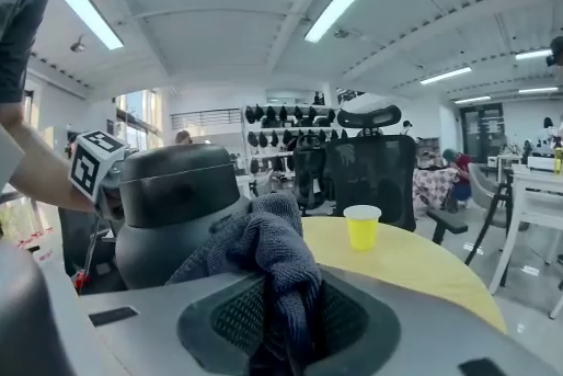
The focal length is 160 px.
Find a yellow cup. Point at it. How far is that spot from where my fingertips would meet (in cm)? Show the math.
Where the fingertips would meet: at (284, 257), depth ≈ 10.7 cm
Yellow cup: at (362, 225), depth ≈ 29.6 cm
Forward = object depth − fingertip depth = 29.6 − 10.7 = 18.9 cm
Right of the fingertips ≈ 13.4 cm
Down from the fingertips ≈ 3.3 cm
Straight-line distance = √(forward² + right² + down²) = √(18.9² + 13.4² + 3.3²) = 23.4 cm
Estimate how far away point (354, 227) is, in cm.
30.6
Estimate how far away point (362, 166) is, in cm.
91.5
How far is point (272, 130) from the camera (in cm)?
265.5
